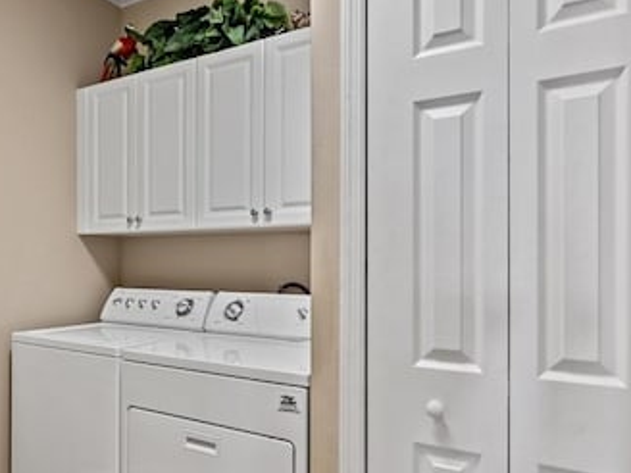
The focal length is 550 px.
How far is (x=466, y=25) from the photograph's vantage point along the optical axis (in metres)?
1.32

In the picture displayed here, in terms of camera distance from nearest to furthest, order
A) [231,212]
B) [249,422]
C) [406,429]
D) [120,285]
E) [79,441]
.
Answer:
[406,429] < [249,422] < [79,441] < [231,212] < [120,285]

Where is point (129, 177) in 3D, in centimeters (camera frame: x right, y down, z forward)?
(-90, -28, 257)

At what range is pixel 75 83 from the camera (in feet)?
8.98

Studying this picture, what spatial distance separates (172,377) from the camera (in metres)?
1.76

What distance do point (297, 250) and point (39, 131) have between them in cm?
135

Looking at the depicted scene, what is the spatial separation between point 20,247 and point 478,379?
6.68 feet

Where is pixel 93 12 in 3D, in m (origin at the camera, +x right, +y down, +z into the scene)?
(-1.19, -1.19, 2.87)

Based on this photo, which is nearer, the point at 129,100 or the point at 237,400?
the point at 237,400

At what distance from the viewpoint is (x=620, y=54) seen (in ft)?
3.90

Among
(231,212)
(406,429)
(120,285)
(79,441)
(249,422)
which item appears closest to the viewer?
(406,429)

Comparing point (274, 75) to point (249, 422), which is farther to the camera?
point (274, 75)

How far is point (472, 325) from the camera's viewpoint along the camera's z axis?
4.21 feet

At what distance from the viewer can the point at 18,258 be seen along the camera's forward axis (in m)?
2.35

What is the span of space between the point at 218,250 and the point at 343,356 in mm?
1448

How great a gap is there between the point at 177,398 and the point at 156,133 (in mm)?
1287

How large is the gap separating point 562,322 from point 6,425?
87.4 inches

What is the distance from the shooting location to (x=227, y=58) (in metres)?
2.32

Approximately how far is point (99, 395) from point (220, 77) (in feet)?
4.51

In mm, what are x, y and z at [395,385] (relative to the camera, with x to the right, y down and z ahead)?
(179, 356, 1337)

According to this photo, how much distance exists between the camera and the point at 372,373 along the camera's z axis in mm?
1365

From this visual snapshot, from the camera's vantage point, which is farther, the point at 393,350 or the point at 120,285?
the point at 120,285

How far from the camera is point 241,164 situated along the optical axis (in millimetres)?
2303
